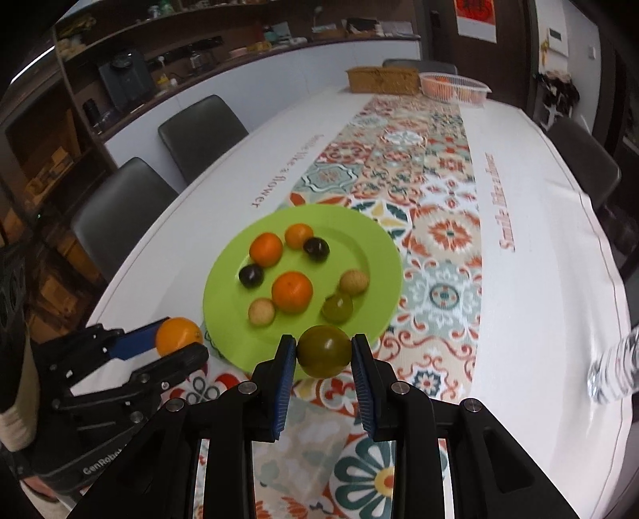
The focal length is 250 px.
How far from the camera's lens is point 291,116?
65.8 centimetres

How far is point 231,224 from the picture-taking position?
36.7 cm

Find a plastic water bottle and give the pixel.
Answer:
(614, 371)

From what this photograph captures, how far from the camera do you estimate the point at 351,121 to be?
54.1 centimetres

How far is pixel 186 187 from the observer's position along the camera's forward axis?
924mm

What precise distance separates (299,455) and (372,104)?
0.833 metres

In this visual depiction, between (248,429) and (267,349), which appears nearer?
(248,429)

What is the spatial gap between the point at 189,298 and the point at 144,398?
9.04 inches

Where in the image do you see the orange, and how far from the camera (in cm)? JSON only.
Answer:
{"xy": [177, 335], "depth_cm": 13.3}

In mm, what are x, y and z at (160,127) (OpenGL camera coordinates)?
(-659, 595, -700)

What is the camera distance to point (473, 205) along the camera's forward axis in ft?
0.980

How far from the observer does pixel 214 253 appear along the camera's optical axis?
1.095 feet

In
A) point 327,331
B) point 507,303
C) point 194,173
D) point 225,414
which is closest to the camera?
point 225,414

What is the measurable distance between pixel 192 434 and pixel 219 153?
1.124 m

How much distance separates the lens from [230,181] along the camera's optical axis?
460 millimetres

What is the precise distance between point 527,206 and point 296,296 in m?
0.378

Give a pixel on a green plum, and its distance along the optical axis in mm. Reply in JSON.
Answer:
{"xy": [324, 350], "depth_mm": 114}

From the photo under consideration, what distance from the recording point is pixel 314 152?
0.459 meters

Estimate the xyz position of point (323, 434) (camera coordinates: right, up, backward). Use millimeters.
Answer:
(0, -136, -177)
